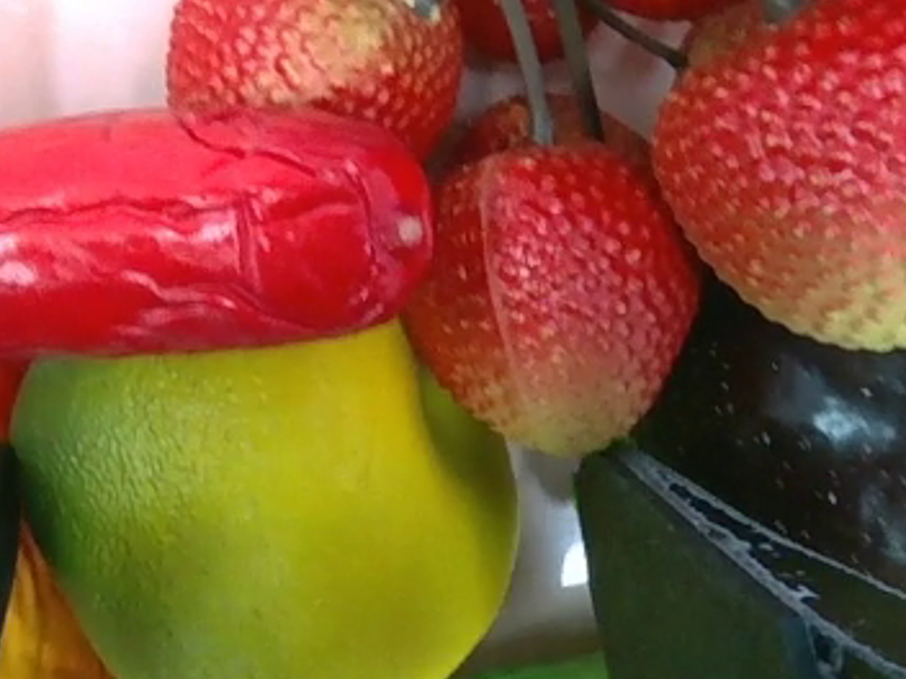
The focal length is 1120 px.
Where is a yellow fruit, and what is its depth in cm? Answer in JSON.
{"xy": [268, 495], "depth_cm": 12.5}
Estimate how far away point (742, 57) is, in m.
0.111
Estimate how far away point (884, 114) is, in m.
0.102
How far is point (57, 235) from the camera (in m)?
0.106
